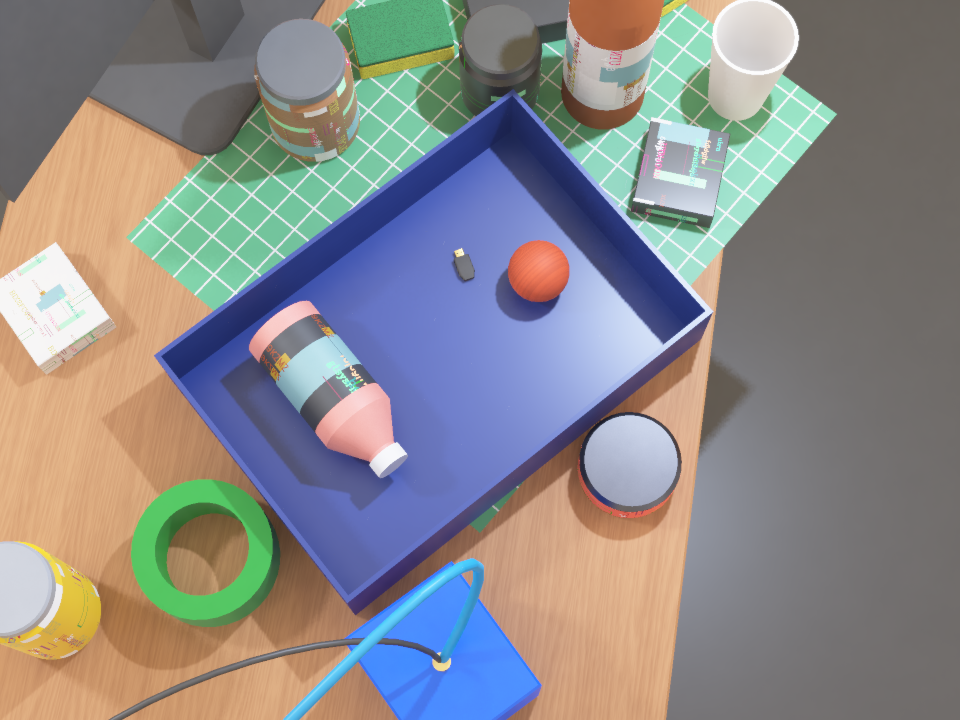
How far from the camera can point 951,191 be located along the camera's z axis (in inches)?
84.78

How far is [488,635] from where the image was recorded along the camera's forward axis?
1186 millimetres

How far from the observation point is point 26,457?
1331 millimetres

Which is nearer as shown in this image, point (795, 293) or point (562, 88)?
point (562, 88)

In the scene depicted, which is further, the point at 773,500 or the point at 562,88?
the point at 773,500

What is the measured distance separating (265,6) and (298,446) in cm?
41.7

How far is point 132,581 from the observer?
51.20 inches

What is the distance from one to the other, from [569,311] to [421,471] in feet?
0.63

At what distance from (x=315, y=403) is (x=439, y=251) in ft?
0.63

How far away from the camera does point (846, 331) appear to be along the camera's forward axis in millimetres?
2097

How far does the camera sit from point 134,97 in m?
1.42

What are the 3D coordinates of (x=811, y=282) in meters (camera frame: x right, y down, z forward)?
(0.449, -0.105, 2.117)

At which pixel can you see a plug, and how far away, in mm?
[464,265], 1368 mm

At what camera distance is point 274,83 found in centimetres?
129.1

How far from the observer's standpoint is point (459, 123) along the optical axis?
1417 mm

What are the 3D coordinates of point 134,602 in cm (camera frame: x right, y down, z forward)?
(-28.7, 20.1, 129.5)

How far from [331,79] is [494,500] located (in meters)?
0.37

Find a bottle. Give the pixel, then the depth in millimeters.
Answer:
(328, 386), 1275 millimeters

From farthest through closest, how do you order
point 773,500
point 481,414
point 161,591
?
point 773,500, point 481,414, point 161,591
